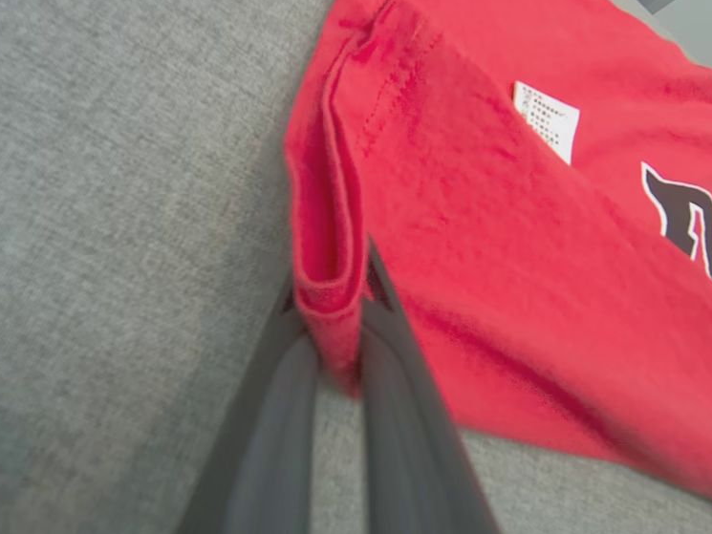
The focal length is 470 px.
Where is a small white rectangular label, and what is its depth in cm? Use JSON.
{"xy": [550, 116], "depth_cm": 16.7}
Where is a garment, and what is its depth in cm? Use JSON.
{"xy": [660, 311], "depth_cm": 15.1}
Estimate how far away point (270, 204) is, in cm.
10.7
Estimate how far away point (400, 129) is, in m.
0.128
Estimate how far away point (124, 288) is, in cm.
8.9
